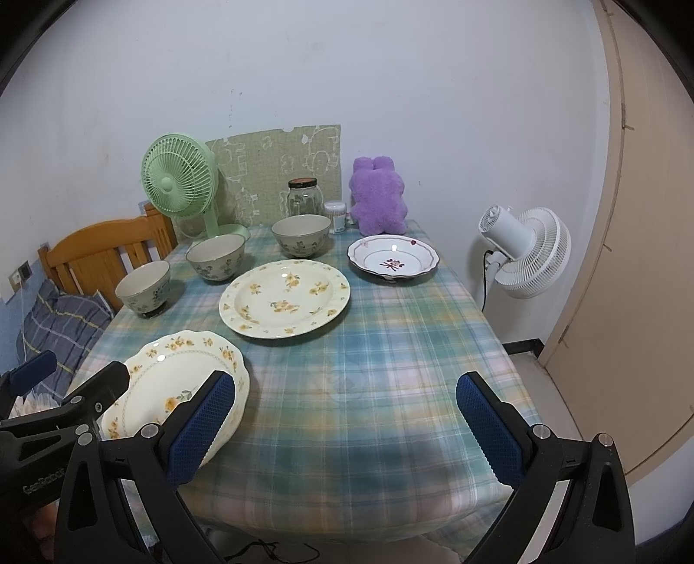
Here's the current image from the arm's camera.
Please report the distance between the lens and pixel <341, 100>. 22.1 in
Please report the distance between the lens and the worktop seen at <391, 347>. 13.8 in
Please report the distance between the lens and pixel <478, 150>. 25.1 in
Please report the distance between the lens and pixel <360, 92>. 21.6 in
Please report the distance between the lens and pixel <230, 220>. 29.2 in
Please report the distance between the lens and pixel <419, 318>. 15.7 in
